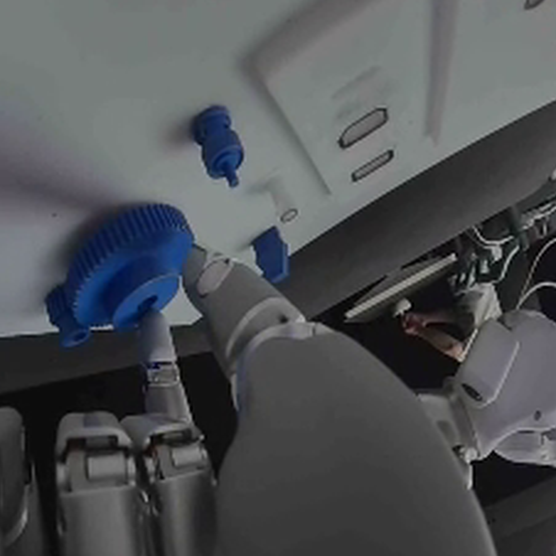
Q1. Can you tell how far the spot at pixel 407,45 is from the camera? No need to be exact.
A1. About 11 cm

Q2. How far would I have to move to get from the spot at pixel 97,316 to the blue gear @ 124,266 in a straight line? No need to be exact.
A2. About 3 cm

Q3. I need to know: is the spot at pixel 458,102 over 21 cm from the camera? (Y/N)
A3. N

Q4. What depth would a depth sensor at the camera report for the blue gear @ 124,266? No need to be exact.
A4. About 12 cm

